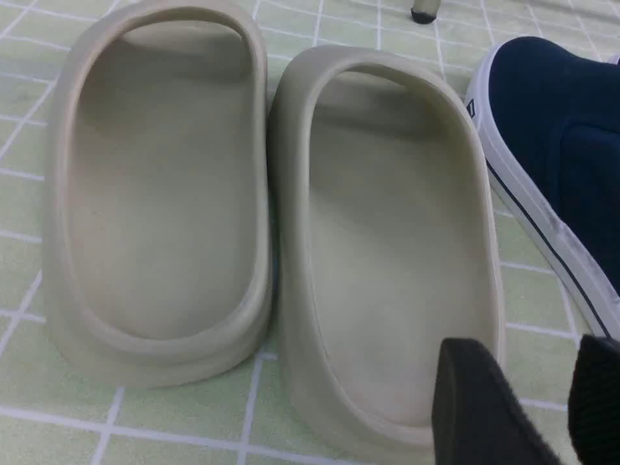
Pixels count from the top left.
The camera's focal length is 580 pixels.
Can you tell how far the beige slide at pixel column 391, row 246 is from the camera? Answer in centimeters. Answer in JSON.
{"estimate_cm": 26.7}

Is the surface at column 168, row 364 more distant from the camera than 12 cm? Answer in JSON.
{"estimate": true}

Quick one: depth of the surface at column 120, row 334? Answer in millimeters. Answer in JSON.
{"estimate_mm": 197}

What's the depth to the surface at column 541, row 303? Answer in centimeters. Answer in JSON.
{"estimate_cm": 28.5}

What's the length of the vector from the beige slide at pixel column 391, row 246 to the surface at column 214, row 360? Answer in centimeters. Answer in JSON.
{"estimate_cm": 9.8}

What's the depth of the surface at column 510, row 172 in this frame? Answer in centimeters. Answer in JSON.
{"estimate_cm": 32.4}

